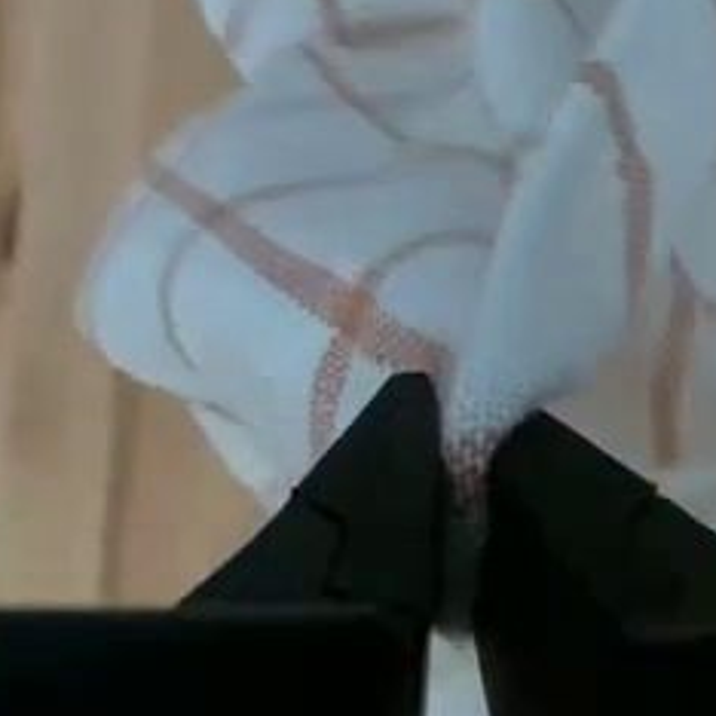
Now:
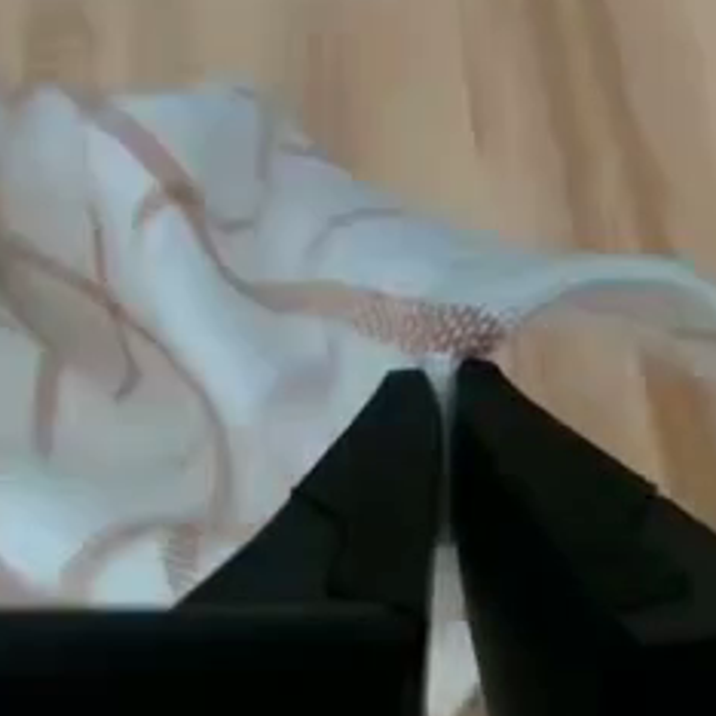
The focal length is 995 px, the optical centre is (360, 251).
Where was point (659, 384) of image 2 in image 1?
out of view
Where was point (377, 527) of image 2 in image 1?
on the gripper
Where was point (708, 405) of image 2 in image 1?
out of view
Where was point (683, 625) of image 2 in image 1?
on the gripper
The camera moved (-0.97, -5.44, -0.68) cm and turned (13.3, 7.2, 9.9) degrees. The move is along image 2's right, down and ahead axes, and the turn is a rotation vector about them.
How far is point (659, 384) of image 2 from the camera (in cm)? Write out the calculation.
Same point in image 1: out of view, so can't triangulate
Depth by eye ≈ 35.3 cm
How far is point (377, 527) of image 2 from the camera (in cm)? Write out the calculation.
Same point in image 1: it moves with the camera, so can't triangulate
Depth by eye ≈ 6.8 cm
